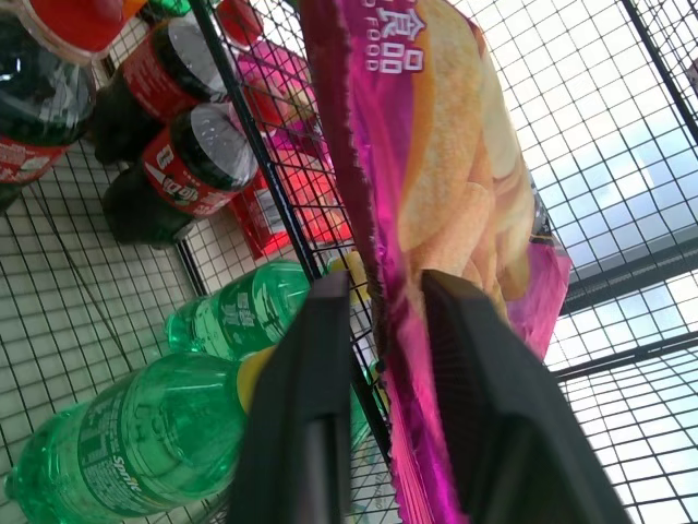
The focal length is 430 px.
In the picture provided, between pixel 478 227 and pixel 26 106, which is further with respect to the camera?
pixel 26 106

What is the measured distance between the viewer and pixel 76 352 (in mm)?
264

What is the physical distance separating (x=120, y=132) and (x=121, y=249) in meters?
0.085

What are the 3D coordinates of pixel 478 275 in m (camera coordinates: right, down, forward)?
(0.040, 0.004, 0.129)

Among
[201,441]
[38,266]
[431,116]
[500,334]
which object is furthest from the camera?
[38,266]

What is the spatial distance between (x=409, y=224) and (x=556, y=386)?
46 millimetres

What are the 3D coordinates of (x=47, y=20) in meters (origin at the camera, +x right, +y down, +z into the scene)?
(-0.115, -0.093, 0.164)

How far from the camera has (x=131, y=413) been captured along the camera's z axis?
0.168 metres

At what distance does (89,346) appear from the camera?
0.273 metres

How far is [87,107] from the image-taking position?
0.653ft

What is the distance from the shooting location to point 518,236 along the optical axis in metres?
0.143

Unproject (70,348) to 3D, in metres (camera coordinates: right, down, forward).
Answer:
(-0.169, 0.054, 0.262)

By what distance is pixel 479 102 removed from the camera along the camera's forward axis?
118 millimetres

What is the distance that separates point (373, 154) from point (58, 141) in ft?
0.563

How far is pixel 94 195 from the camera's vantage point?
32.2 cm

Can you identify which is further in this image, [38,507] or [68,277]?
[68,277]

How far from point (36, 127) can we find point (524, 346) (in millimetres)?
209

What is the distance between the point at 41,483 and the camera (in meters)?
0.188

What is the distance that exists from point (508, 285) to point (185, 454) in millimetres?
131

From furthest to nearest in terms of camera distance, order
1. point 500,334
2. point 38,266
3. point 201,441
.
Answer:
point 38,266, point 201,441, point 500,334

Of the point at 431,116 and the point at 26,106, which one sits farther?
the point at 26,106

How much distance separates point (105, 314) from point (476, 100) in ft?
0.908

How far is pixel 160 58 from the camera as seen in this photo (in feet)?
0.909
